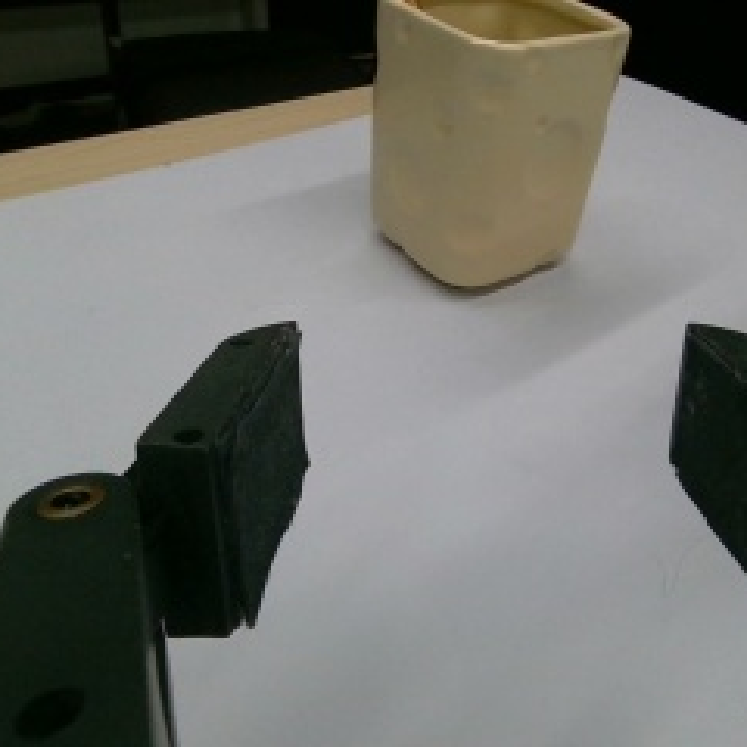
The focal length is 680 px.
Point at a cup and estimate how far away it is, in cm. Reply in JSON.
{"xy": [496, 70], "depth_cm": 23.7}
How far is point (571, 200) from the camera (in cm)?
30.0
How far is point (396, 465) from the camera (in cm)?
23.0
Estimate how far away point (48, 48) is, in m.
1.396
